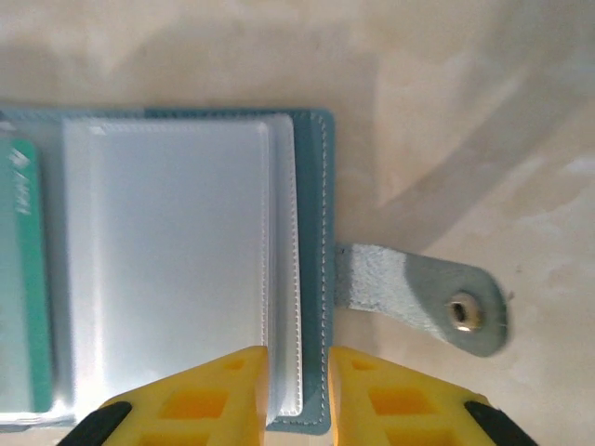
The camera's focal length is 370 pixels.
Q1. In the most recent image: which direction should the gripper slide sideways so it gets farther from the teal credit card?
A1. right

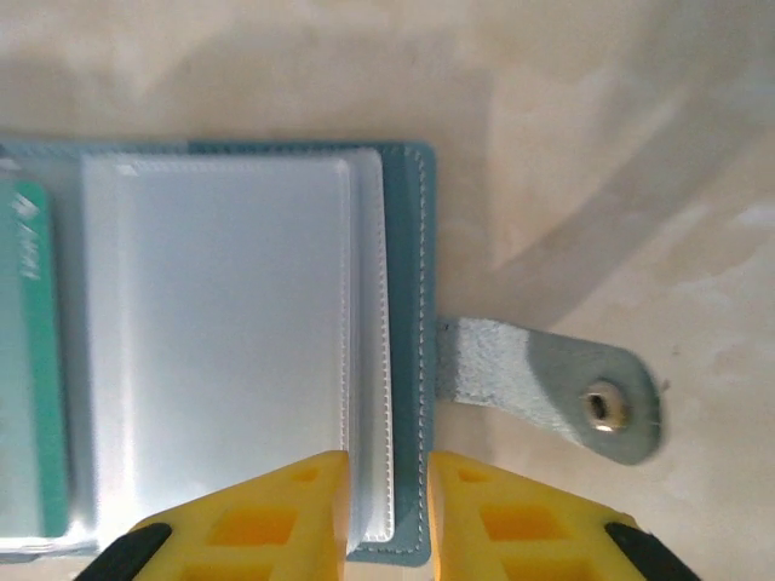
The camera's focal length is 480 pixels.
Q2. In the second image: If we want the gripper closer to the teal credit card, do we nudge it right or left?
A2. left

